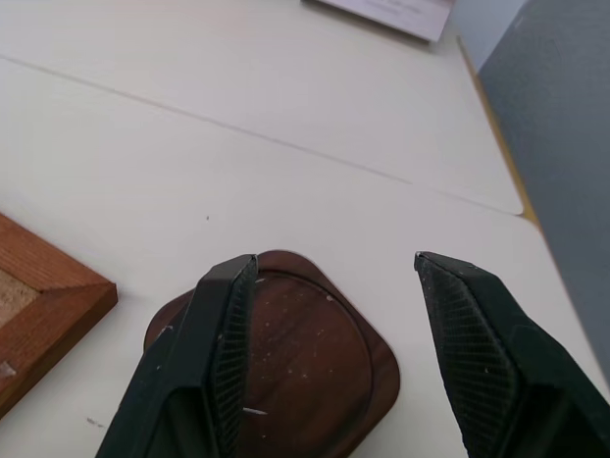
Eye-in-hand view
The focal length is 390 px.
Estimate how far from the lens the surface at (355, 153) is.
about 29.0 cm

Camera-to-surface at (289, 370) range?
about 15.8 cm

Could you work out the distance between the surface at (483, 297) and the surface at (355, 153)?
about 22.9 cm

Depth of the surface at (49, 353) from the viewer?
about 13.0 cm

